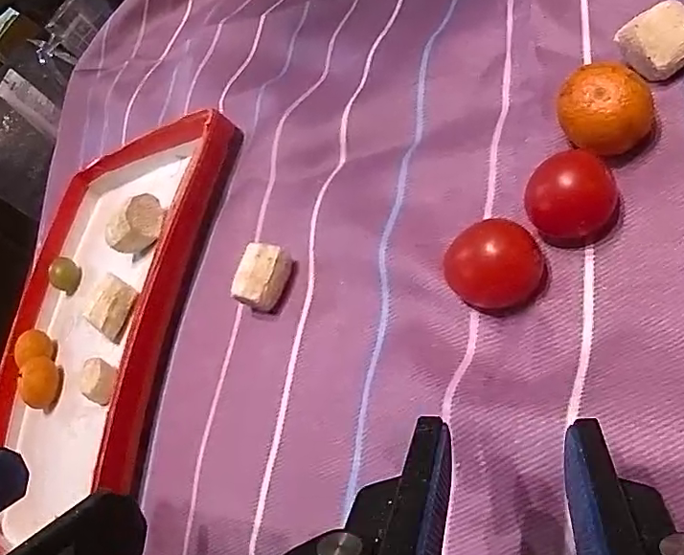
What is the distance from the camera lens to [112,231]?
0.359m

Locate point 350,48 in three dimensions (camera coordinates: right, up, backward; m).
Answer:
(0.000, 0.141, -0.346)

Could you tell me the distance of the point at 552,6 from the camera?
0.830 ft

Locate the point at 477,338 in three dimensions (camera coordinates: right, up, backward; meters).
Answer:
(0.046, -0.021, -0.198)

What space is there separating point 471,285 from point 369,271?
62 millimetres

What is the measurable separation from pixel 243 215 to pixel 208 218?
0.033 m

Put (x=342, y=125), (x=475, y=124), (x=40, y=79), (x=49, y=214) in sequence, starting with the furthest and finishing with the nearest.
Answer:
1. (x=40, y=79)
2. (x=49, y=214)
3. (x=342, y=125)
4. (x=475, y=124)

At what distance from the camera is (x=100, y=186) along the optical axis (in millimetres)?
476

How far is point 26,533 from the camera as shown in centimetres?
34.0

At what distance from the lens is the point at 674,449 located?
139 mm

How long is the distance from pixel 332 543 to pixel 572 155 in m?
0.151

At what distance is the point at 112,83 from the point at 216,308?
1.087 ft

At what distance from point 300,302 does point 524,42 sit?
16.0cm

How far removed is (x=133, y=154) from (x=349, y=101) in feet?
0.672

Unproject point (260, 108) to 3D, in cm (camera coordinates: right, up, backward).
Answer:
(-5.6, 10.6, -36.5)

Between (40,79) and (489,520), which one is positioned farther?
(40,79)

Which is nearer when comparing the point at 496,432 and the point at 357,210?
the point at 496,432

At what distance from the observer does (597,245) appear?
0.615 ft

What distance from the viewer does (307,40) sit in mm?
387

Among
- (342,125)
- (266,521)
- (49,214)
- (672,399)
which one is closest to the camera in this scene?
(672,399)

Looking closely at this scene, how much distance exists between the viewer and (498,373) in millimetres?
186

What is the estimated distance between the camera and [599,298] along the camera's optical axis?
179mm

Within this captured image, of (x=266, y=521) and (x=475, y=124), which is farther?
(x=475, y=124)
